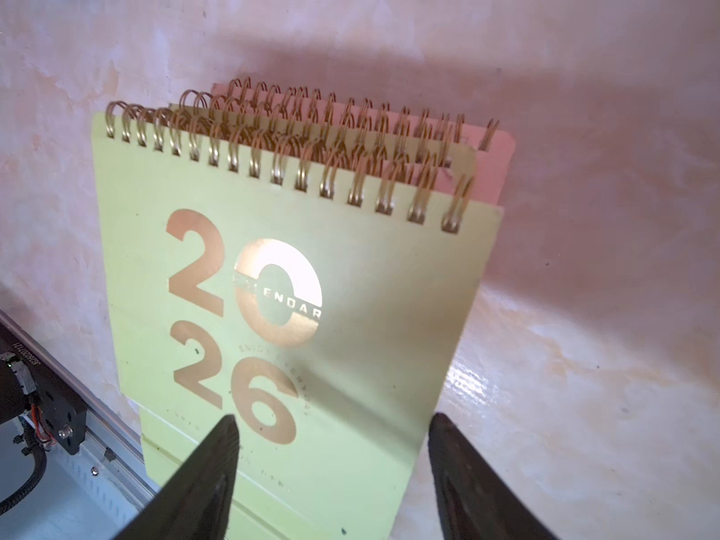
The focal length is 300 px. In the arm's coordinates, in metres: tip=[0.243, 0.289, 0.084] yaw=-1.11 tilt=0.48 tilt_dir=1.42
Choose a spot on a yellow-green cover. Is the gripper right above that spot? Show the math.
Yellow-green cover: at (290, 302)
Spot straight below the gripper: (342, 416)
Gap right in the image ≈ -0.017 m
Gap up in the image ≈ 0.036 m
Image right, in the arm's axes = (cos(yaw), sin(yaw)) = (cos(-1.11), sin(-1.11)) = (0.445, -0.896)
Image up, in the arm's axes = (-sin(yaw), cos(yaw)) = (0.896, 0.445)
Move = gap right * image right + gap up * image up = -0.017 * (0.445, -0.896) + 0.036 * (0.896, 0.445) = (0.025, 0.031) m
Goal = tip + move = (0.243, 0.289) + (0.025, 0.031) = (0.268, 0.320) m
Length of the move = sqrt(0.025^2 + 0.031^2) = 0.040 m
Lined up (within 0.02 m)? 0.040 >= 0.02, so no
